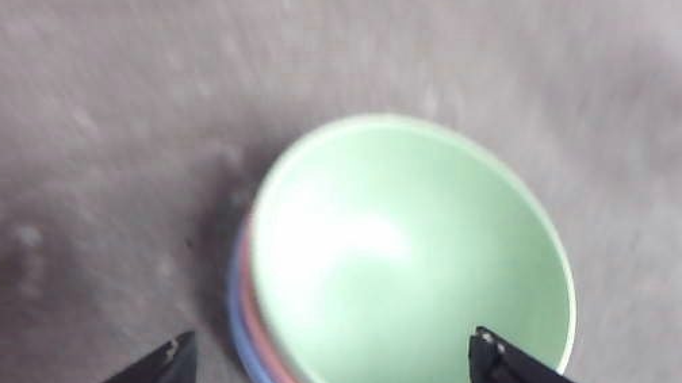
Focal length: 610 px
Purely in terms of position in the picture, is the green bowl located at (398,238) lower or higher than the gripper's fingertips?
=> Higher.
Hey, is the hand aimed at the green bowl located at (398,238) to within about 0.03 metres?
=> No.
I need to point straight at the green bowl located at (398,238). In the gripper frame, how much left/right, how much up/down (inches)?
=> Right 1.4 inches, down 2.1 inches.
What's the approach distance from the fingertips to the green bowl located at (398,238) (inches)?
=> About 7.9 inches.
